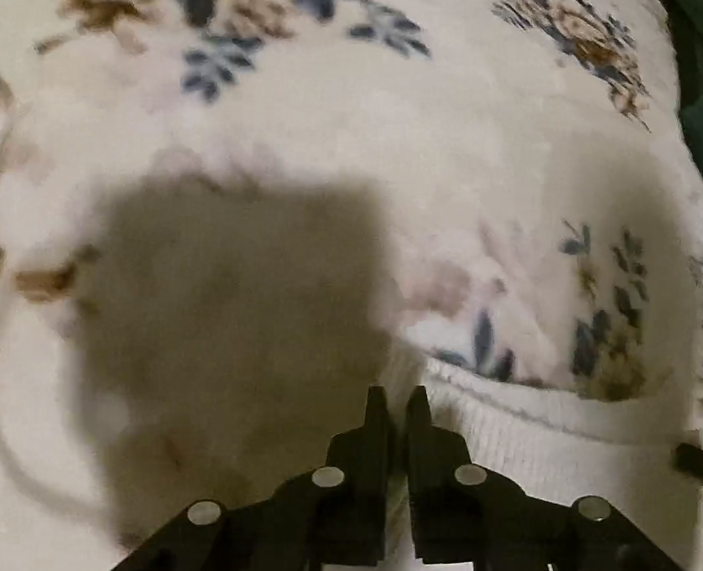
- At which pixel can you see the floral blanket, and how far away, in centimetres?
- <324, 66>, 16.2 cm
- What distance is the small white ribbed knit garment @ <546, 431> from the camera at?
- 16.0 cm
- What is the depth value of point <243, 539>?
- 6.5 cm
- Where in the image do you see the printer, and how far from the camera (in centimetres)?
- Can't see any printer
